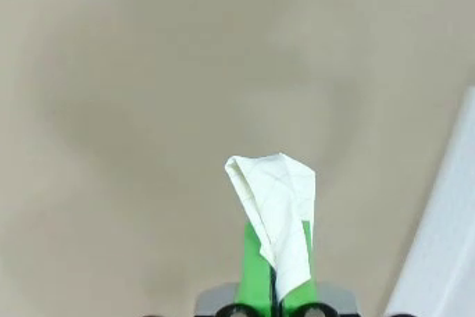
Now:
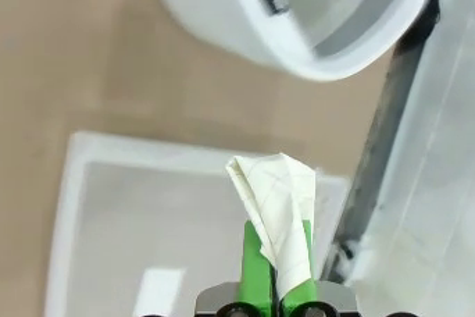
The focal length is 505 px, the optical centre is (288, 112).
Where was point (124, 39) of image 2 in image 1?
out of view
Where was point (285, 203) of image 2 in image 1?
moved
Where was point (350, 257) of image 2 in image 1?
out of view
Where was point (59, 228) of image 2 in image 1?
[440, 180]
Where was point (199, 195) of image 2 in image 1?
out of view
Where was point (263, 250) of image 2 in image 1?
on the gripper
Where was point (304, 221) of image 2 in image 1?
on the gripper
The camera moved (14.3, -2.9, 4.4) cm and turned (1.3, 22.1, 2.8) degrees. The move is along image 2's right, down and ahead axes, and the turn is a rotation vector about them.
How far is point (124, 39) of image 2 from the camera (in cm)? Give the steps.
In image 1: out of view, so can't triangulate
Depth ~ 34.0 cm
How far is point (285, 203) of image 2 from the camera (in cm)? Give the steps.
In image 1: it moved, so can't triangulate
Depth ~ 12.8 cm
